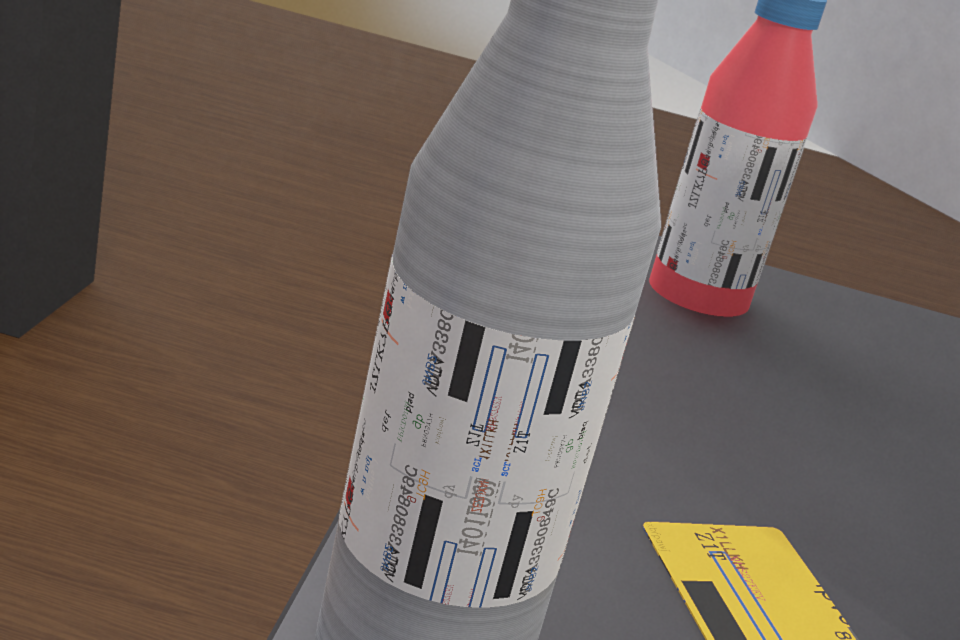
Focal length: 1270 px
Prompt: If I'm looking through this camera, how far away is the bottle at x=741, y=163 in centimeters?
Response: 59.0

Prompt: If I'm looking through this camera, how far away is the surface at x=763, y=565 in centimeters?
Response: 43.0

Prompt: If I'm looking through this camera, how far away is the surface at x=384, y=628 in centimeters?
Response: 31.9

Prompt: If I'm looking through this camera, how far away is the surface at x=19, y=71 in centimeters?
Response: 207.9

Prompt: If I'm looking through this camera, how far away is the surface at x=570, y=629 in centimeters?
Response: 37.8

